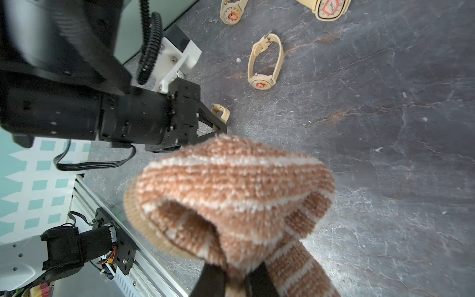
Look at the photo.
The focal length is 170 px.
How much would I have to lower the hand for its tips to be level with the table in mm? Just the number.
164
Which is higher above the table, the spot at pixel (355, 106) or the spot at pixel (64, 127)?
spot at pixel (64, 127)
